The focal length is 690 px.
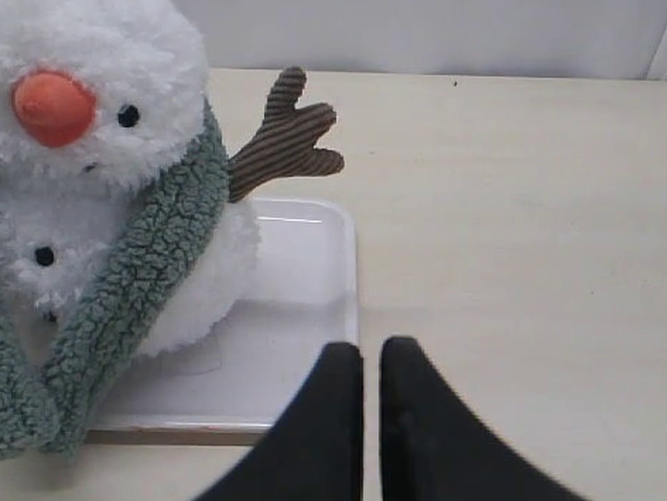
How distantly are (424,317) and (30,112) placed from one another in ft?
0.78

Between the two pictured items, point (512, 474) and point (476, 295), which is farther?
point (476, 295)

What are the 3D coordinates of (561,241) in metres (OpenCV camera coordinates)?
(0.155, -0.006, 0.472)

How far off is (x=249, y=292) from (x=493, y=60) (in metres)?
0.42

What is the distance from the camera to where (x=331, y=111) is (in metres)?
0.33

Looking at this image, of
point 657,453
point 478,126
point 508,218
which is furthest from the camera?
point 478,126

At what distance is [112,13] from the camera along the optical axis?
0.884 ft

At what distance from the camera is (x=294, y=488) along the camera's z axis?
0.236 ft

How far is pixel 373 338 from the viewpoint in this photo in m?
0.39

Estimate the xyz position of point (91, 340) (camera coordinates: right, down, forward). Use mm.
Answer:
(-97, 36, 282)

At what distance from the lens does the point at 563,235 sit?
1.569 feet

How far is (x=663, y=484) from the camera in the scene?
12.74 inches

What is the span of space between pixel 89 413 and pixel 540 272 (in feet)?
0.93

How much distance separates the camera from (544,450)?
0.33 m

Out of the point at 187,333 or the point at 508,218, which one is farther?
the point at 508,218

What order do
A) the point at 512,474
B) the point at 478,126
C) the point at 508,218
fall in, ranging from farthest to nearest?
the point at 478,126 → the point at 508,218 → the point at 512,474

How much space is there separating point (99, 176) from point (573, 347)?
10.47 inches

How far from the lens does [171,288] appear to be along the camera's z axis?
0.30 m

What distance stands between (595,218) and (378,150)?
17.3 centimetres

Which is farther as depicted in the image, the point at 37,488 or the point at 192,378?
the point at 192,378

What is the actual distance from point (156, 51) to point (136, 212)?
67 millimetres

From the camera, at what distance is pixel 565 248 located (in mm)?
466

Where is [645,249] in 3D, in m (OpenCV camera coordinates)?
(0.210, -0.001, 0.470)
